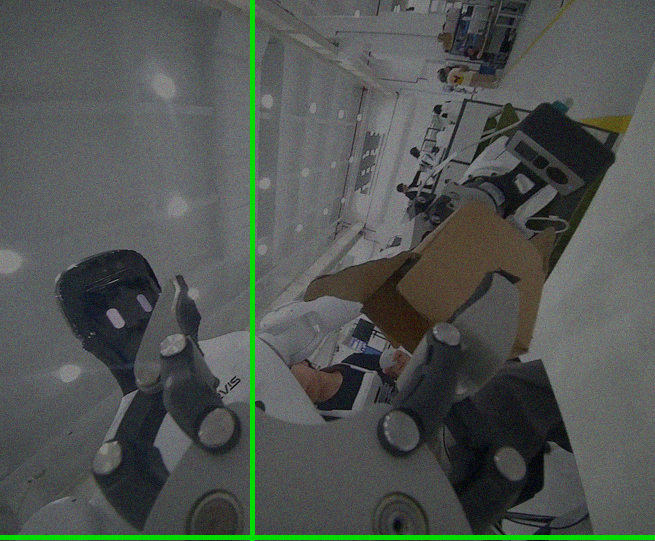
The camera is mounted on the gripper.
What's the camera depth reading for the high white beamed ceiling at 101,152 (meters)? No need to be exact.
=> Roughly 2.9 meters.
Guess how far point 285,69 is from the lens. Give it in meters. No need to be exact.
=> Roughly 4.5 meters.
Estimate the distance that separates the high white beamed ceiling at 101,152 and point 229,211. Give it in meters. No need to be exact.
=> Roughly 2.1 meters.
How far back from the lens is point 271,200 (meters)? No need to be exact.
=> Roughly 5.3 meters.
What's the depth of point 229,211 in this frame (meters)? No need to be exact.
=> Roughly 4.7 meters.
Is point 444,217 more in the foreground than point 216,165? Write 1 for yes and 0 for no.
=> 1
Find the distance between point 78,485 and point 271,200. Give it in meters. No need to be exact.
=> Roughly 5.5 meters.
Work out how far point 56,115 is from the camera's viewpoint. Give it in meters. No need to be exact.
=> Roughly 2.5 meters.
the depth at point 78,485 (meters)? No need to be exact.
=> Roughly 3.0 meters.
